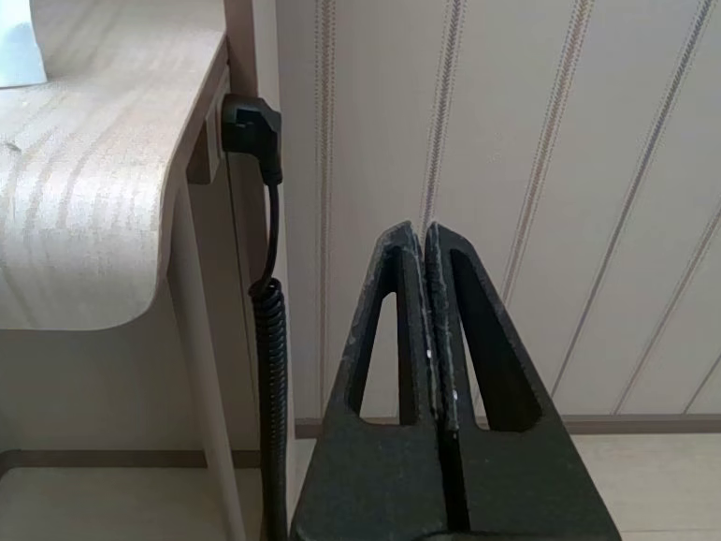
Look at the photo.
<question>From the camera, how far is the spot at pixel (151, 415)?</question>
<answer>848 mm.</answer>
<question>Which object has the greater depth, the spot at pixel (397, 117) or the spot at pixel (38, 124)?</question>
<answer>The spot at pixel (397, 117).</answer>
<question>What distance separates the spot at pixel (639, 9) from the camera?</question>
<answer>503 mm.</answer>
<question>Which is the far one, the spot at pixel (9, 8) or the spot at pixel (685, 510)?</question>
<answer>The spot at pixel (685, 510).</answer>
<question>Give me the depth of the spot at pixel (54, 529).</question>
<answer>853 mm.</answer>
